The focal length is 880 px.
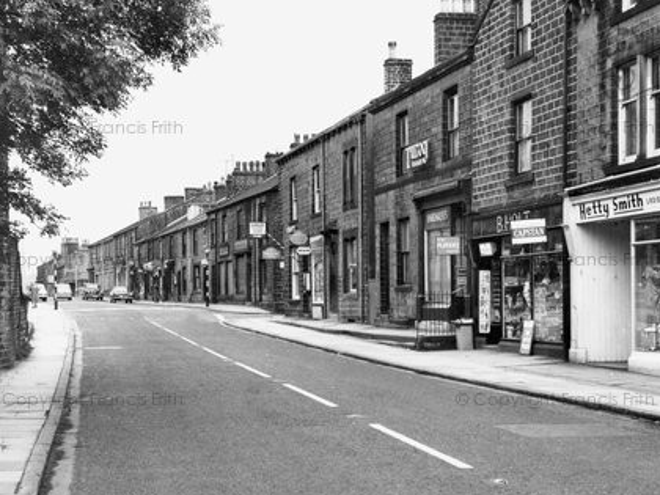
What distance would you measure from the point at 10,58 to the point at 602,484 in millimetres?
8203

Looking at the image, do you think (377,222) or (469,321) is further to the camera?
(377,222)

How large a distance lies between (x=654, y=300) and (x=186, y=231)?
57.5 metres

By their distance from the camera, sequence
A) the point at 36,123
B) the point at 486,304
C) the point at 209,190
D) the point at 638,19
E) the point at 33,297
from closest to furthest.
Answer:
the point at 36,123
the point at 638,19
the point at 486,304
the point at 33,297
the point at 209,190

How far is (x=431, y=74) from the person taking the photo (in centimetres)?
2744

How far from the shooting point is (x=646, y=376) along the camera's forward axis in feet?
56.3

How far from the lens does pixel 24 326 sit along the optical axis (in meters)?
25.1

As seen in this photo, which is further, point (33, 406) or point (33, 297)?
point (33, 297)

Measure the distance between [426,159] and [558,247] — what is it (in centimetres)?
820

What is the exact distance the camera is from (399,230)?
30.3 metres

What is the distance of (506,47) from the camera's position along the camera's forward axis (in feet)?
74.9

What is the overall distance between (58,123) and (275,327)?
2221 centimetres

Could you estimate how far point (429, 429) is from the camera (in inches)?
431

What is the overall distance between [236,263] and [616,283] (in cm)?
4095

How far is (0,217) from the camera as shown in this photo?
13001 mm

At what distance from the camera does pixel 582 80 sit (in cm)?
1965

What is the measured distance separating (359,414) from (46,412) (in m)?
4.38

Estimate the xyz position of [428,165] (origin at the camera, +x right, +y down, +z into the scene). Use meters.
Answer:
(3.11, -2.58, 27.92)

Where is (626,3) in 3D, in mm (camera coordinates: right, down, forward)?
(6200, -5096, 18457)

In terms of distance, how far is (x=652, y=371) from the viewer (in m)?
17.3

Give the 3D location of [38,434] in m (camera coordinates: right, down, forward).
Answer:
(-3.46, 2.22, 10.52)

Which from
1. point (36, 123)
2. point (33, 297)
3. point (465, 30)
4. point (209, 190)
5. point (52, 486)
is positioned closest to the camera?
point (52, 486)

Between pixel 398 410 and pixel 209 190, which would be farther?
pixel 209 190
